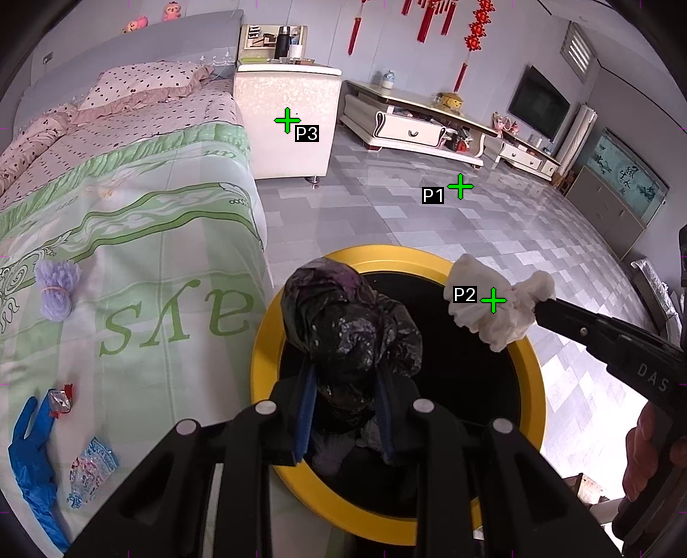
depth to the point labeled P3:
94.0 centimetres
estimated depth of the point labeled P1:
171.5 centimetres
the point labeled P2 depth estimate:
12.9 centimetres
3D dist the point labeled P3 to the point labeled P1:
135.3 centimetres
